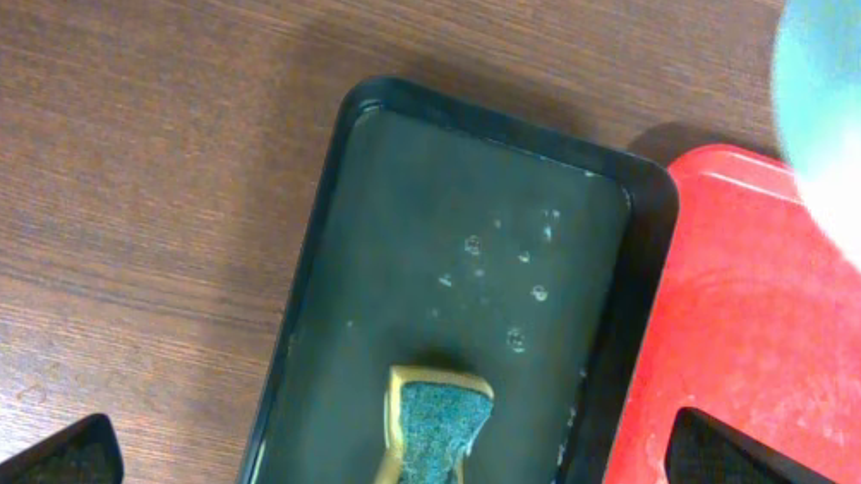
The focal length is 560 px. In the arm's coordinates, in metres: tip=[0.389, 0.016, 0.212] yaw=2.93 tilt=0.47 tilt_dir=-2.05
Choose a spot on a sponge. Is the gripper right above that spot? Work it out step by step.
Sponge: pixel (436, 399)
Where the gripper would land: (344, 305)
Offset right in the picture ≈ 0.048 m
Offset up in the picture ≈ -0.047 m
Picture right, in the arm's axes = (cos(yaw), sin(yaw)) = (cos(2.93), sin(2.93)) = (-0.978, 0.210)
Picture up, in the arm's axes = (-sin(yaw), cos(yaw)) = (-0.210, -0.978)
Move = offset right × picture right + offset up × picture up = 0.048 × (-0.978, 0.210) + (-0.047) × (-0.210, -0.978) = (-0.037, 0.056) m
Goal = tip + move = (0.389, 0.016) + (-0.037, 0.056) = (0.352, 0.072) m
Length of the move = √((-0.037)² + 0.056²) = 0.067 m
Lined up (within 0.02 m)? 0.067 ≥ 0.02, so no
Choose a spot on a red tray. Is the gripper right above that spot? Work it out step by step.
Red tray: pixel (782, 347)
Where the gripper would land: (344, 305)
Offset right in the picture ≈ 0.280 m
Offset up in the picture ≈ -0.030 m
Picture right, in the arm's axes = (cos(yaw), sin(yaw)) = (cos(2.93), sin(2.93)) = (-0.978, 0.210)
Picture up, in the arm's axes = (-sin(yaw), cos(yaw)) = (-0.210, -0.978)
Move = offset right × picture right + offset up × picture up = 0.280 × (-0.978, 0.210) + (-0.030) × (-0.210, -0.978) = (-0.268, 0.088) m
Goal = tip + move = (0.389, 0.016) + (-0.268, 0.088) = (0.121, 0.104) m
Length of the move = √((-0.268)² + 0.088²) = 0.282 m
Lined up (within 0.02 m)? 0.282 ≥ 0.02, so no
